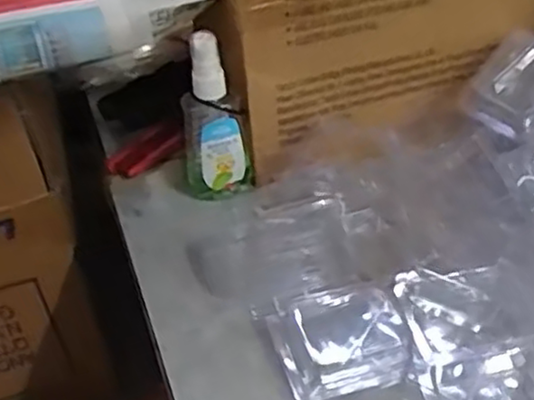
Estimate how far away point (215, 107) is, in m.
0.512
